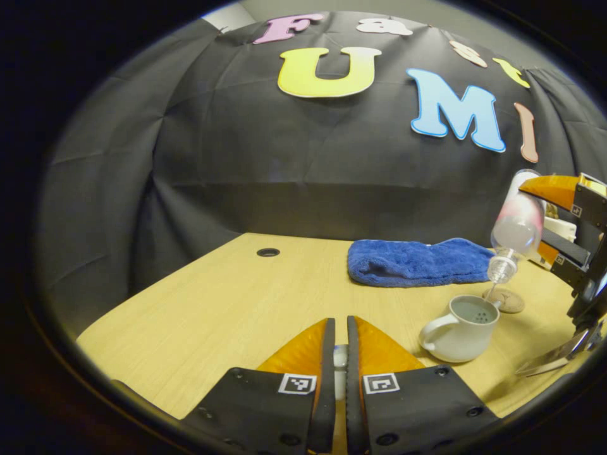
<question>What's the range from the camera to the spot at (328, 263) in centimetres? Leave out the unit.</question>
<answer>45.9</answer>
<question>At what distance from the camera does the spot at (290, 311) appear in centimetres? Leave out the unit.</question>
<answer>28.2</answer>
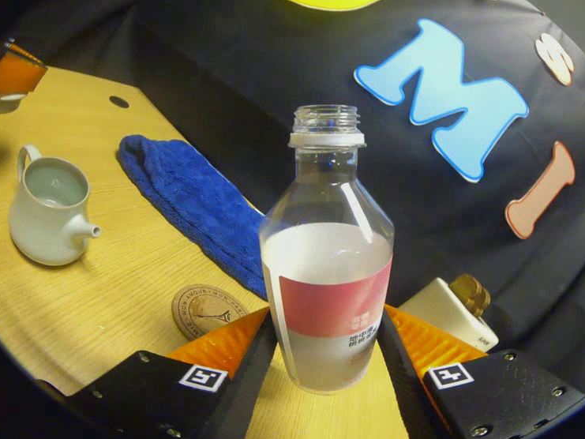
<question>What's the range from the camera to the spot at (261, 154) in centimetres? Leave out the unit.</question>
<answer>54.4</answer>
<question>At what distance from the camera does the spot at (500, 258) appear in centimetres? Leave out the unit.</question>
<answer>47.3</answer>
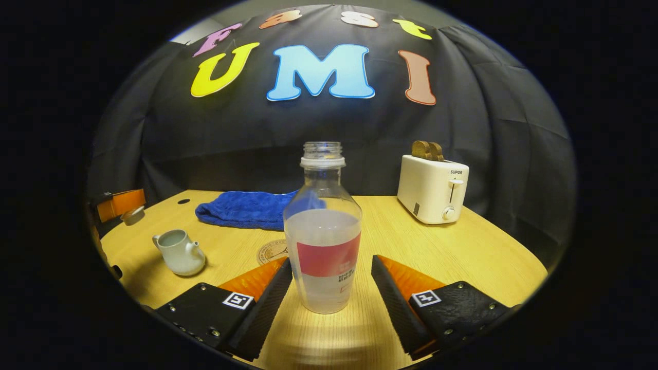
<question>What's the range from the camera to the spot at (403, 148) in centimetres? Leave out the unit.</question>
<answer>53.1</answer>
<question>At what distance from the camera does the spot at (307, 188) appear in centimetres? Leave out the unit.</question>
<answer>11.1</answer>
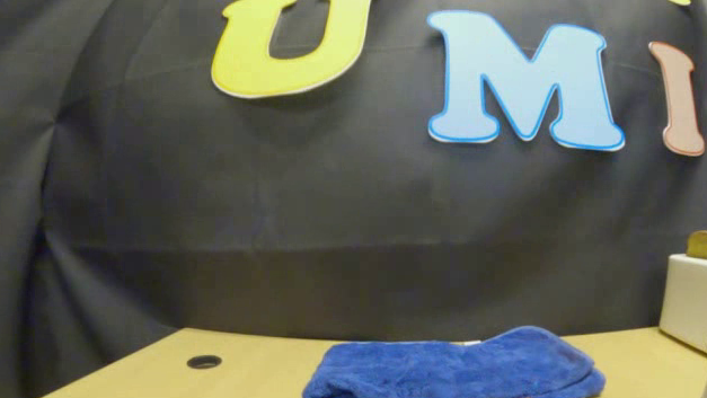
<question>What's the range from the camera to the spot at (417, 220) in centimetres? Leave out the unit.</question>
<answer>60.7</answer>
<question>At what distance from the camera does the spot at (271, 333) appear in centimetres? Leave out the unit.</question>
<answer>63.5</answer>
